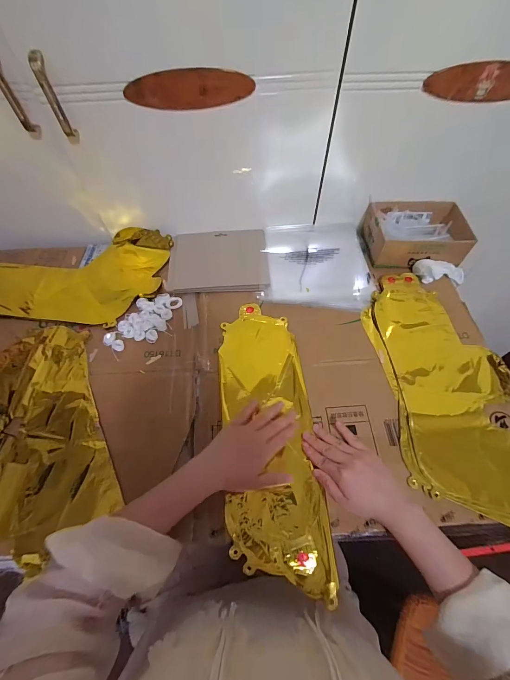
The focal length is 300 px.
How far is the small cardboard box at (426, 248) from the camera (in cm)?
63.1
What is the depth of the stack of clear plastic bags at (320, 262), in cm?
61.9
